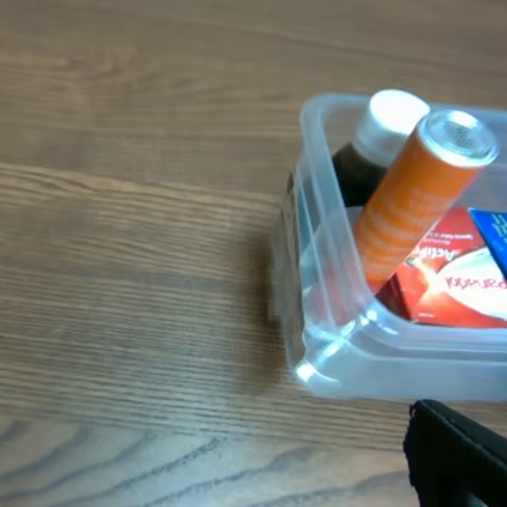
**Question:** in the cam frame, jaws up or down toward the orange tube near <409, 211>
**Answer:** The answer is up.

**Question:** How far must I push the gripper forward so the fingertips line up with the container near <340, 354> (centimeters)? A rough figure will do.
**Answer:** About 9 cm along the axis.

**Question:** How far do I need to slide sideways to line up with the container near <340, 354> (centimeters)? A rough figure will do.
**Answer:** Maybe 7 cm to the right.

**Question:** so is the orange tube near <409, 211> left of the tool tip or what
**Answer:** no

